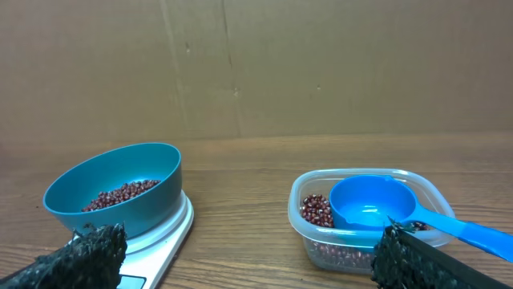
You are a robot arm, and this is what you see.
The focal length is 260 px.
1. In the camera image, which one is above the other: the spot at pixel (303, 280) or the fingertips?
the fingertips
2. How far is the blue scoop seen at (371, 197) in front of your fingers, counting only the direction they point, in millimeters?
~191 millimeters
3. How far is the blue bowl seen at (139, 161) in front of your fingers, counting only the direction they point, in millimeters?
~296 millimeters
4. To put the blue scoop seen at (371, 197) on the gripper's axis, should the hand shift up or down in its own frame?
down
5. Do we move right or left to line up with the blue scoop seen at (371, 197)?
right
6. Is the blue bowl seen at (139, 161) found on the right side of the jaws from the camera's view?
no
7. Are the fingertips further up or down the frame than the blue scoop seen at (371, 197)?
down
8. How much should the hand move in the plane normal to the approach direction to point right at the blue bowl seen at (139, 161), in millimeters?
188 millimeters left; 130 millimeters down
